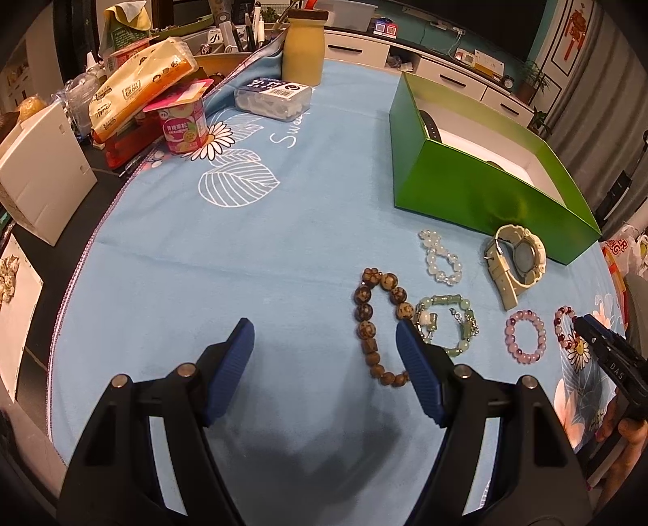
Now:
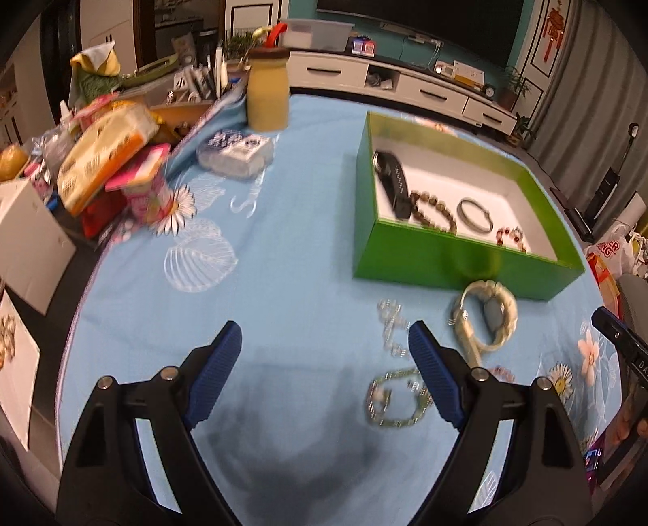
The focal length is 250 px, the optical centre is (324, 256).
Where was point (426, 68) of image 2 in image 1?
[447, 55]
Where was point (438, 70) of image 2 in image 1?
[458, 57]
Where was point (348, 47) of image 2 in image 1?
[370, 28]
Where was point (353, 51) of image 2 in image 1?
[375, 32]
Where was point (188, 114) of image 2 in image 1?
[225, 62]
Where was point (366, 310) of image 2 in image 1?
[408, 236]
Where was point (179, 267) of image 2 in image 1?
[215, 186]
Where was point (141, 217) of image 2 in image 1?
[175, 143]
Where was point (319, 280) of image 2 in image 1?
[362, 205]
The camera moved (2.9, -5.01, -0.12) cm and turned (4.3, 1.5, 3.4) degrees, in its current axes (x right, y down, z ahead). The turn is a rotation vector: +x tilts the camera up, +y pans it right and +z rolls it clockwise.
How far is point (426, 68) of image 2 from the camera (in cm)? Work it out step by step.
In image 1: (447, 55)
Lens distortion: too large to triangulate
Depth by eye ≈ 146.9 cm
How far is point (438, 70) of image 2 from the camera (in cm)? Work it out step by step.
In image 1: (458, 57)
Lens distortion: too large to triangulate
Depth by eye ≈ 145.8 cm
